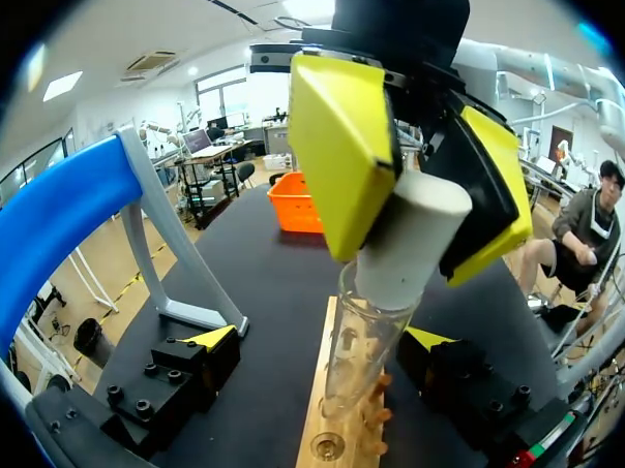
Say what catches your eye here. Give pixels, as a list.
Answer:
- upright test tube (363, 343)
- white stopper (410, 244)

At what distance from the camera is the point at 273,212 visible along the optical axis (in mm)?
546

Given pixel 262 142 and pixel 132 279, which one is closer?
pixel 132 279

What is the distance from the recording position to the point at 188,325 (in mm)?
265

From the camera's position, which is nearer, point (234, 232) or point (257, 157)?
point (234, 232)

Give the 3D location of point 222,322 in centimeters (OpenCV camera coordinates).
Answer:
(-12.0, 11.6, 25.7)

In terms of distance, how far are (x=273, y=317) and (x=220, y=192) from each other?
2.476 meters

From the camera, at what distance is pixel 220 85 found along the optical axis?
4456mm

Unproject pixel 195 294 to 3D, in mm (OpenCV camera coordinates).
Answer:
(-196, 98, 317)

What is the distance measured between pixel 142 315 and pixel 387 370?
0.386 meters

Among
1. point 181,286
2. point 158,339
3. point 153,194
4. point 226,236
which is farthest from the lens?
point 226,236

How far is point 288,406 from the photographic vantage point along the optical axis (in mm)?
176

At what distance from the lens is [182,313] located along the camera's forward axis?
0.879ft

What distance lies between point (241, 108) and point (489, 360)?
5997mm

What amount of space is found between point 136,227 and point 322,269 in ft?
0.934

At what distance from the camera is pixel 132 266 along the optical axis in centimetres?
161.7

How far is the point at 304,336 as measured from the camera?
0.255 meters

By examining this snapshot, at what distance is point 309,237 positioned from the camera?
44.1 cm
